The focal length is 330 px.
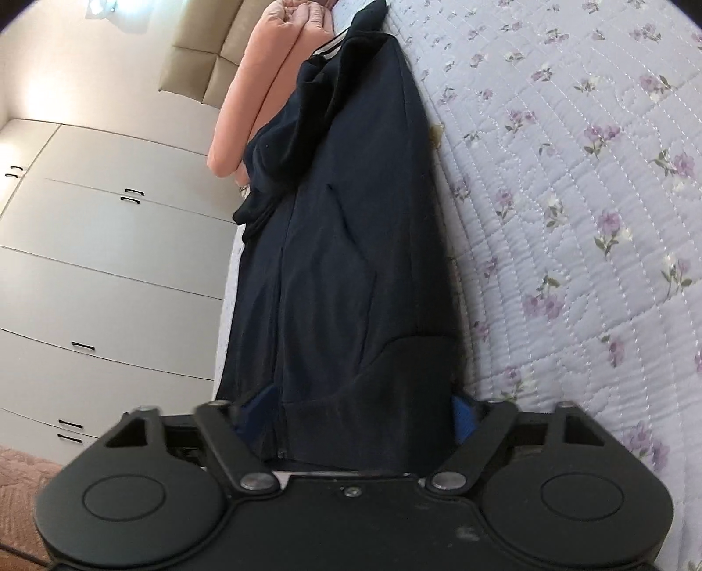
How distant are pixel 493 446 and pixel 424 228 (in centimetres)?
12.5

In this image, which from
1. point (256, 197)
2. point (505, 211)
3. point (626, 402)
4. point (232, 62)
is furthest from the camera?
point (232, 62)

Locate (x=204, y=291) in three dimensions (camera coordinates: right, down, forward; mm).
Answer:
(-747, -59, 1432)

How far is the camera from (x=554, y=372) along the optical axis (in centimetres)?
10.8

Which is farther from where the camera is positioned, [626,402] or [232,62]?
[232,62]

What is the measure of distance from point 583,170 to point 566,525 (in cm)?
13.1

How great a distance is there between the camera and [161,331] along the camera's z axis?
4.103 ft

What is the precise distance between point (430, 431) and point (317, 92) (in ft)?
1.426

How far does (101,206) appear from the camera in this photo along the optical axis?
1.223 m

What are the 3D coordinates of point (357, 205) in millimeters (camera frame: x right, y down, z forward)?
(-1, -77, 243)

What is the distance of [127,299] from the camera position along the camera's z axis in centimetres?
119.7

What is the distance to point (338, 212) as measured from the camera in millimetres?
260

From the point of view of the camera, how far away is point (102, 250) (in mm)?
1178

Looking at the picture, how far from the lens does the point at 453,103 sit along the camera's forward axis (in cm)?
17.8

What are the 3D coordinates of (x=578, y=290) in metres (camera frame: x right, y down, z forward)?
(0.086, -0.005, 0.105)

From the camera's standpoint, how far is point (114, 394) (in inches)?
40.84

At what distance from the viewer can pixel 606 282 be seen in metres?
0.095

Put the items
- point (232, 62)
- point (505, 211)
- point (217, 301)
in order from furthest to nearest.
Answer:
point (217, 301) → point (232, 62) → point (505, 211)

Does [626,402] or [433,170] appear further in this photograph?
[433,170]

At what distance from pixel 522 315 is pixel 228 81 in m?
1.555

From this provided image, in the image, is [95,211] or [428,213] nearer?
[428,213]

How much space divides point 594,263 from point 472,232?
70 mm

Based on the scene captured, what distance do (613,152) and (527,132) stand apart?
0.049 m
